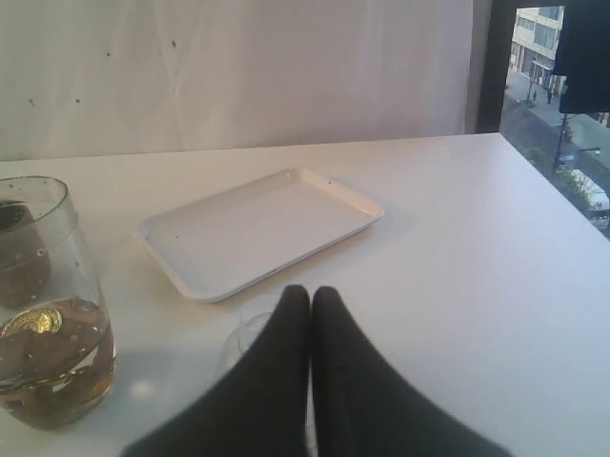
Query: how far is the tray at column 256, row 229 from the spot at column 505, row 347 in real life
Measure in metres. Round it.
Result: 0.28
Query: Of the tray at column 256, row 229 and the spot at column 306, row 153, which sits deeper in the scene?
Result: spot at column 306, row 153
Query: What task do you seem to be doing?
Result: I seem to be reaching for the clear round object on the white table.
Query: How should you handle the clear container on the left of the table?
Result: Gently, keeping it upright
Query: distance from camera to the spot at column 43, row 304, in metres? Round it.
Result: 0.27
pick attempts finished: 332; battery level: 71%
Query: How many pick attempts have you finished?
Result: I have finished 332 pick attempts.
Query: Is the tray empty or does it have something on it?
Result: Empty
